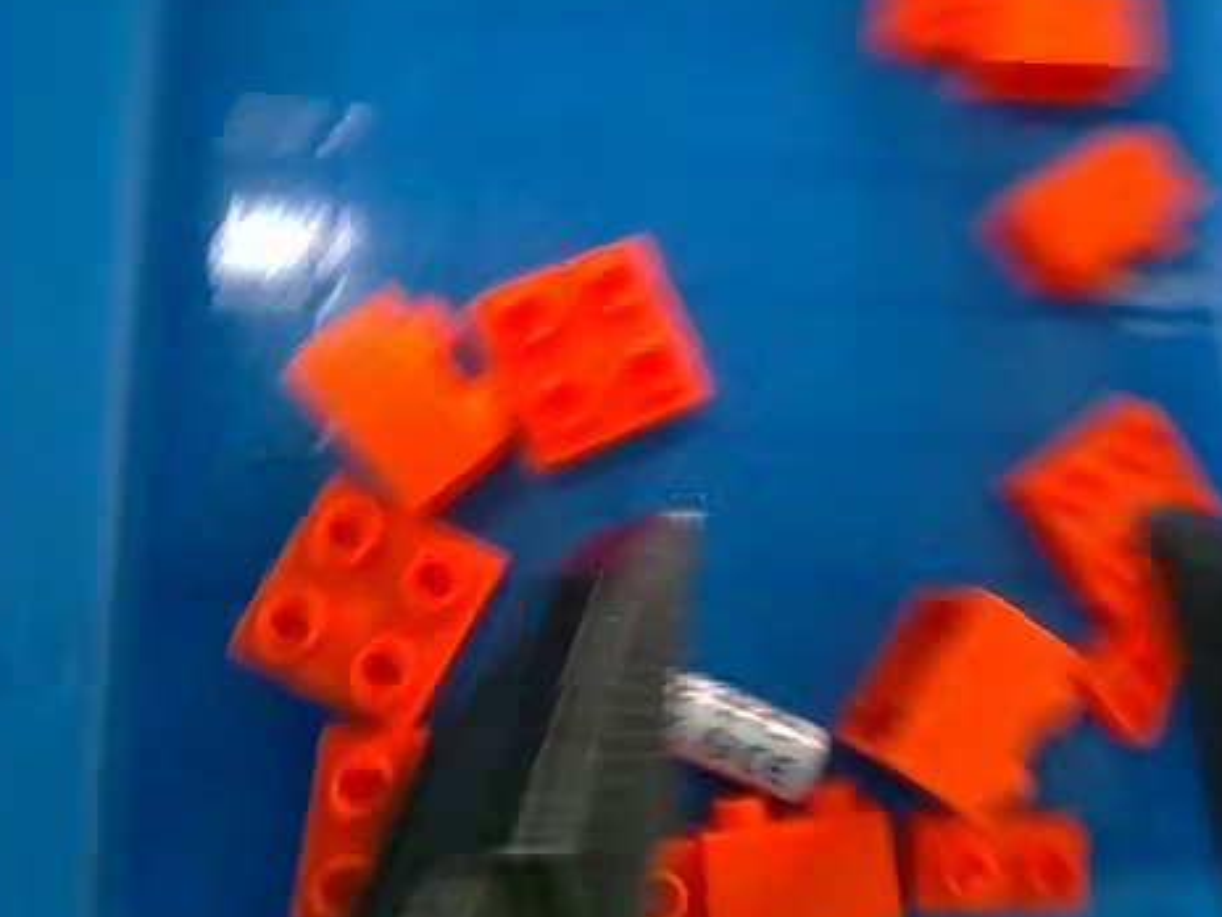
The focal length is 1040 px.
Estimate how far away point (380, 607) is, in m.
0.151
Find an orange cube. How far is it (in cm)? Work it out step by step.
Position in the image: (967, 686)
Opposite edges: (917, 783), (1019, 611)
Apparent size = sqrt((1019 - 917)^2 + (783 - 611)^2) = 200 px
True size: about 2.9 cm
Distance = focal length * true size / apparent size = 1040 * 2.9 / 200 = 15.1 cm
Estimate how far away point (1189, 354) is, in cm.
18.9
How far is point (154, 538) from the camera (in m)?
0.153
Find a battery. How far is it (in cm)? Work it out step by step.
Position in the image: (722, 725)
Opposite edges: (722, 776), (756, 699)
Apparent size = sqrt((756 - 722)^2 + (776 - 699)^2) = 84 px
True size: about 1.2 cm
Distance = focal length * true size / apparent size = 1040 * 1.2 / 84 = 14.9 cm
